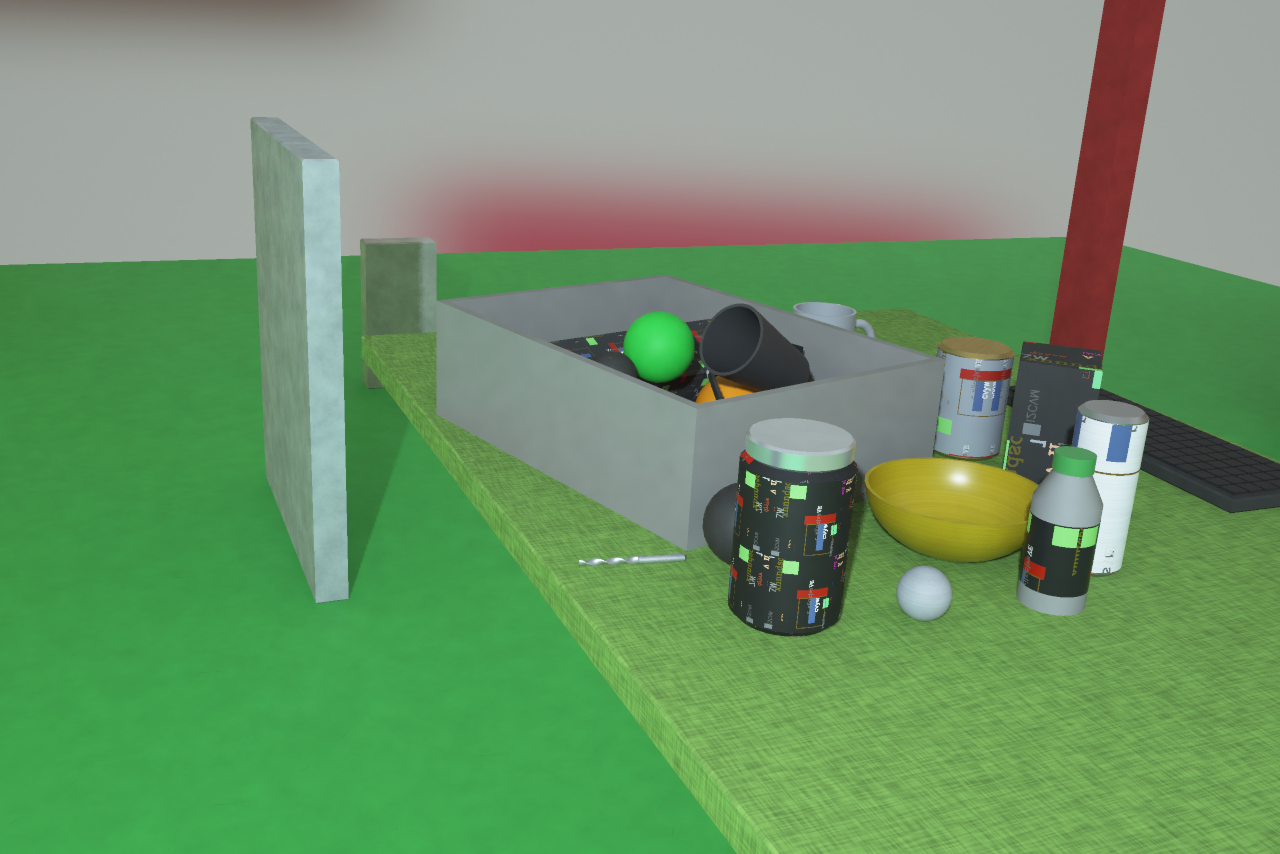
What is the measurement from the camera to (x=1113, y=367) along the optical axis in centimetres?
437.9

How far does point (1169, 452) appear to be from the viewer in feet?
4.163

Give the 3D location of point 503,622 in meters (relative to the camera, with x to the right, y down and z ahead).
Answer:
(-0.255, 0.365, 2.376)

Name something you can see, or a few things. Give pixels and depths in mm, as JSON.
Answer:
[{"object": "ball", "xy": [659, 346], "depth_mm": 1157}]

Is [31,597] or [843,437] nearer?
[843,437]

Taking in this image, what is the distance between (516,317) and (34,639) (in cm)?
137.7

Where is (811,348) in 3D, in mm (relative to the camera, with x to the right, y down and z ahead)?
(173, -79, 1281)

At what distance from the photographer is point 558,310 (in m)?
1.362

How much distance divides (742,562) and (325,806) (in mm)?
1155

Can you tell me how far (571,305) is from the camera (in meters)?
1.371

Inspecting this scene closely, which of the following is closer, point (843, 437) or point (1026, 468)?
point (843, 437)

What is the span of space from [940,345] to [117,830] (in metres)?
1.288

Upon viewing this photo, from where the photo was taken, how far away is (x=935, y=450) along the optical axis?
1275 mm

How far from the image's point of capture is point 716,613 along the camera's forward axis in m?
0.919

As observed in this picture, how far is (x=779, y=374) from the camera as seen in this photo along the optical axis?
3.746 feet

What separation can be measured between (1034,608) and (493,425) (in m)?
0.534

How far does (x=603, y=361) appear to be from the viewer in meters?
1.149

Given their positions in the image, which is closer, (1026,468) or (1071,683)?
(1071,683)
